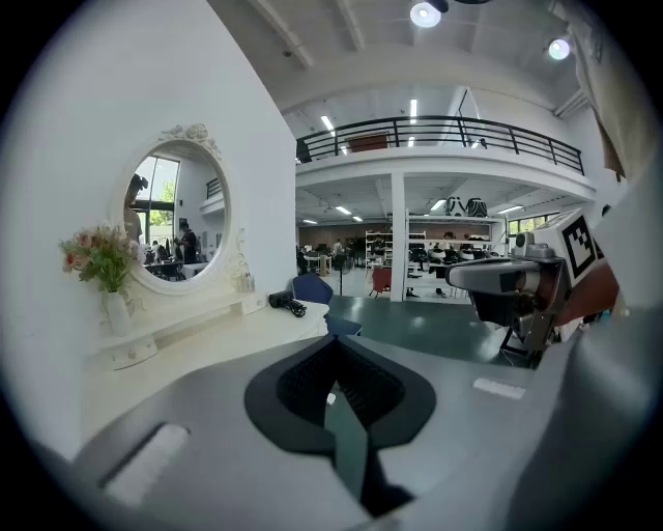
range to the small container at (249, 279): 70.2 cm
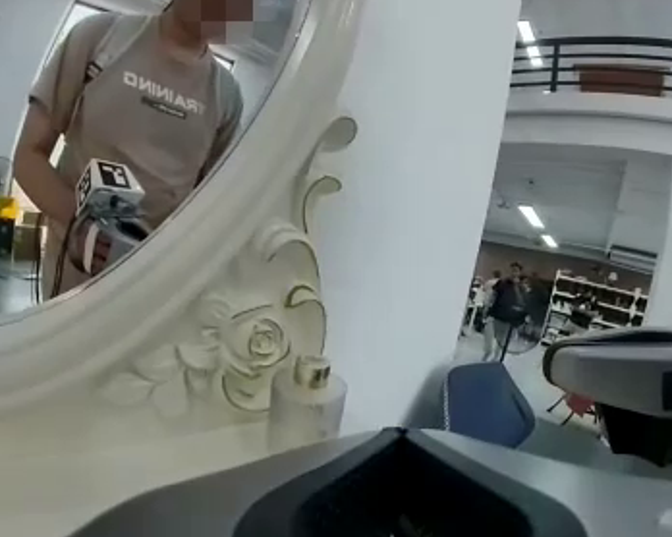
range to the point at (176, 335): 22.2 cm
